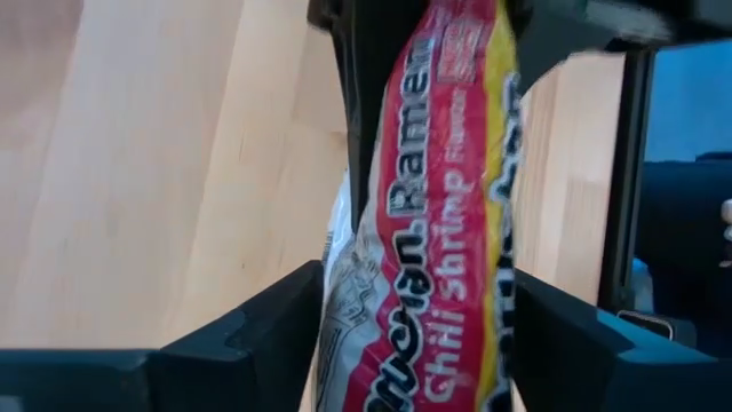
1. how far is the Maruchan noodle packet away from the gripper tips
3.6 cm
